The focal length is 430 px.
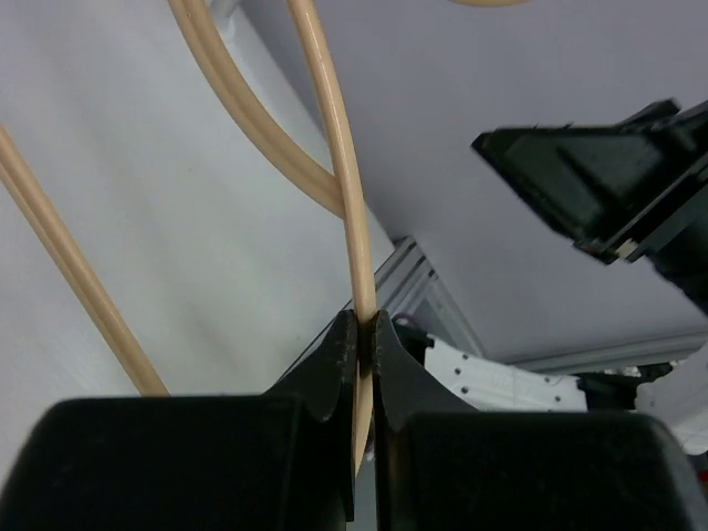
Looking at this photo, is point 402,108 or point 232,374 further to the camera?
point 402,108

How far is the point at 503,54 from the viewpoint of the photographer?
528mm

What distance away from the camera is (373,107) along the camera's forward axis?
25.44 inches

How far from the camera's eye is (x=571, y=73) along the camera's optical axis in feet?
1.654

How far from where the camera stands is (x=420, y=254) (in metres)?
0.740

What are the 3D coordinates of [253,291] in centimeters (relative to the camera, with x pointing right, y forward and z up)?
(-12.0, 49.2, -2.9)

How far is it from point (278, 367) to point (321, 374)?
41.3 cm

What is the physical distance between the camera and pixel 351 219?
128 mm

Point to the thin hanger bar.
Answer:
(336,154)

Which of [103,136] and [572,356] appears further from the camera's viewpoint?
[572,356]

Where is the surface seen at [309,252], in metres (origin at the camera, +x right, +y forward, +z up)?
(-0.066, 0.568, 0.018)

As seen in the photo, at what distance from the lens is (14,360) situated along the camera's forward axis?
326mm

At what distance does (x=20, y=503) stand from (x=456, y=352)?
43.2cm

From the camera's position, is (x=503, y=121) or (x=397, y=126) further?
(x=397, y=126)

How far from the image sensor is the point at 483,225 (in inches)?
26.01

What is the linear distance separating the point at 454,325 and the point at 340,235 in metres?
0.273

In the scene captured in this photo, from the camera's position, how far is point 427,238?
0.721m

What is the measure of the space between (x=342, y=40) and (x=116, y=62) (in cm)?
30.3
